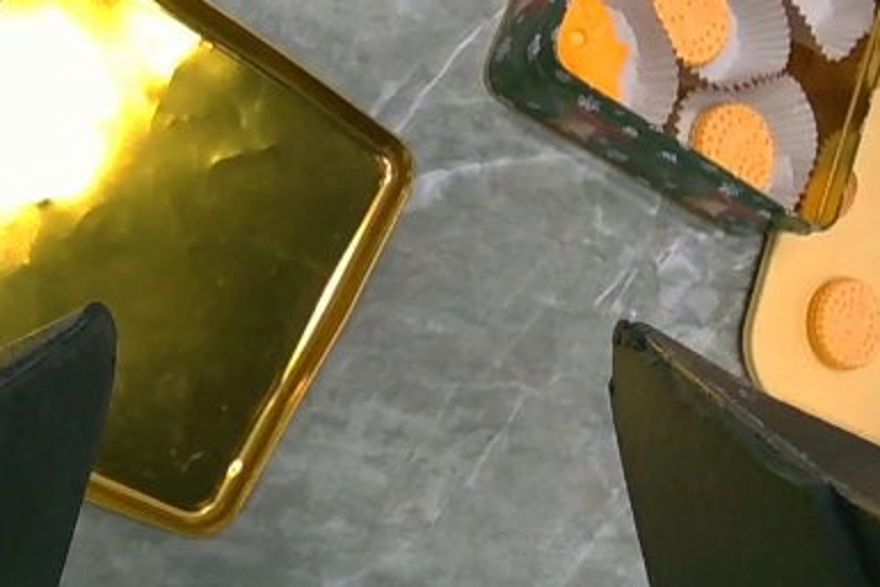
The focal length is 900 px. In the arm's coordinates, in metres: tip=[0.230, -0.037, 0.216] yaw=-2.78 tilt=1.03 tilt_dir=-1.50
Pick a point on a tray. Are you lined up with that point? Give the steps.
Tray: at (90, 138)
Going straight down, the gripper lands at: (148, 315)
Offset right in the picture ≈ -0.023 m
Offset up in the picture ≈ 0.065 m
Picture right, in the arm's axes = (cos(yaw), sin(yaw)) = (cos(-2.78), sin(-2.78)) = (-0.935, -0.354)
Picture up, in the arm's axes = (-sin(yaw), cos(yaw)) = (0.354, -0.935)
Move = offset right * picture right + offset up * picture up = -0.023 * (-0.935, -0.354) + 0.065 * (0.354, -0.935) = (0.045, -0.053) m
Goal = tip + move = (0.230, -0.037) + (0.045, -0.053) = (0.275, -0.090) m
Length of the move = sqrt(0.045^2 + (-0.053)^2) = 0.070 m
Lined up (within 0.02 m)? 0.070 >= 0.02, so no
